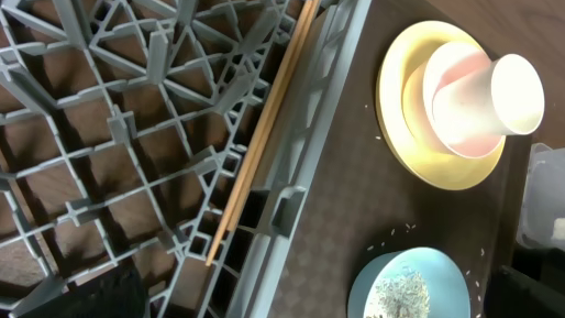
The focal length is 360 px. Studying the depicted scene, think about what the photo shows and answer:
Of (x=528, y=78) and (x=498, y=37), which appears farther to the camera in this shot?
(x=498, y=37)

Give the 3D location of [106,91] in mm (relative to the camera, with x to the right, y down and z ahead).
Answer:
(-126, -48, 265)

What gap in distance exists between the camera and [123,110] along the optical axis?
28.1 cm

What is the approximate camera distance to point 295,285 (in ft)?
1.023

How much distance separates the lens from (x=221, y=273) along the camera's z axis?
0.935ft

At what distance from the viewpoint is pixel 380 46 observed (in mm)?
372

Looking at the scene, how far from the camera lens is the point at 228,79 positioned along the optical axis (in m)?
0.307

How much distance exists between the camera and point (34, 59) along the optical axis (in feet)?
0.866

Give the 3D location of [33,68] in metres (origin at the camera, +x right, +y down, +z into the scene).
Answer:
(-0.175, -0.063, 0.264)

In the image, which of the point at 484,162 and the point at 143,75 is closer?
the point at 143,75

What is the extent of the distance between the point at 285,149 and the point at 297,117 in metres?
0.027

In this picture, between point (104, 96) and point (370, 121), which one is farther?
point (370, 121)

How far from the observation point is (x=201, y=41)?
0.305 m

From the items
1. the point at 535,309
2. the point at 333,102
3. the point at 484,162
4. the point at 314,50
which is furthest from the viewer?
the point at 484,162

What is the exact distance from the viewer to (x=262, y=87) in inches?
12.30

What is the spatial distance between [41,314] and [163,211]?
0.220 metres

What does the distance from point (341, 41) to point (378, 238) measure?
0.194 m

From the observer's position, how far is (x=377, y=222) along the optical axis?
0.348 meters

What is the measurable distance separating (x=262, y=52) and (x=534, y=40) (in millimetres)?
420

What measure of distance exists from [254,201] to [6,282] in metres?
0.171

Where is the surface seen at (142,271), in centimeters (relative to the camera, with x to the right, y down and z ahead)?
(-10.4, 8.4, 27.4)

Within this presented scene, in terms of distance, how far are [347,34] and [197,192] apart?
0.552ft

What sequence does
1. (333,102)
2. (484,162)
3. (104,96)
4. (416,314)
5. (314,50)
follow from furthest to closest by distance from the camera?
(484,162), (416,314), (314,50), (104,96), (333,102)
